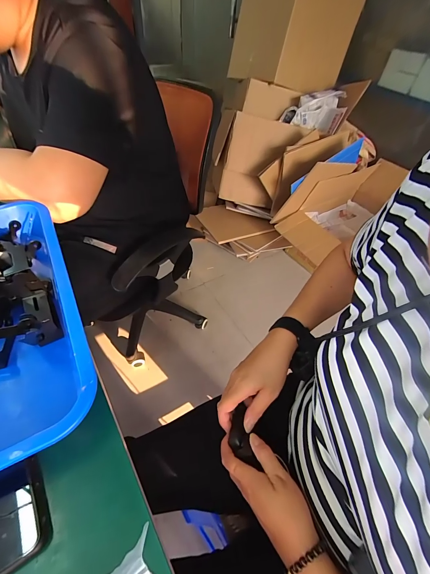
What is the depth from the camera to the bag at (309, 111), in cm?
129.4
